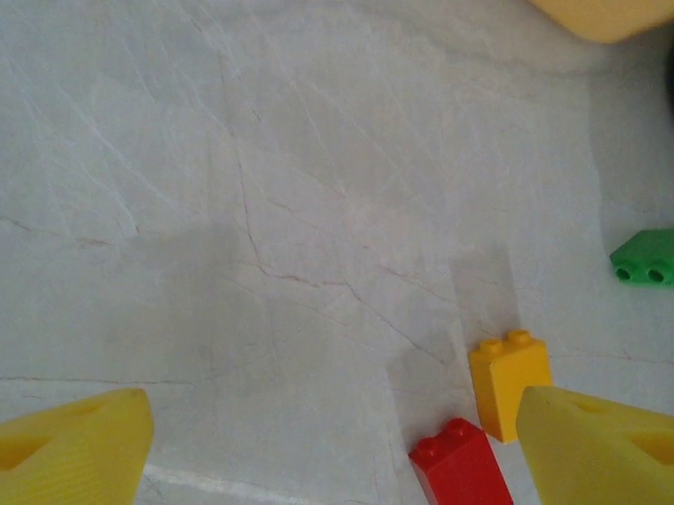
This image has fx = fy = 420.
Does a rightward nudge carry the loose red brick at x=463, y=468 toward the centre or away from the centre of the image?
away from the centre

In the camera view, is neither 'the gripper is left of the loose red brick at x=463, y=468' nor 'the loose red brick at x=463, y=468 is right of the gripper' false?
yes

For the loose yellow brick at x=509, y=383 to switch to the other side of the gripper, must it move left or right in the camera's view?
left

